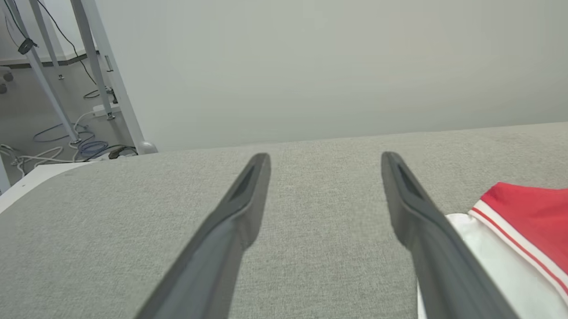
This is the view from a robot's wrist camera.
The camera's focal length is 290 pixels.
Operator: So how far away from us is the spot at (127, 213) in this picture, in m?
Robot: Approx. 0.328 m
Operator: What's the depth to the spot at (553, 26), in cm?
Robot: Approx. 51.1 cm
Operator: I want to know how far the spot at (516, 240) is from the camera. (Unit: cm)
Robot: Approx. 21.6 cm
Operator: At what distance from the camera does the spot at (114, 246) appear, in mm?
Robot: Approx. 289 mm
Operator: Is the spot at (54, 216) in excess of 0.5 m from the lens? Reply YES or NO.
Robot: NO
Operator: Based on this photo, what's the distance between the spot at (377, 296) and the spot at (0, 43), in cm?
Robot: Approx. 360.1 cm
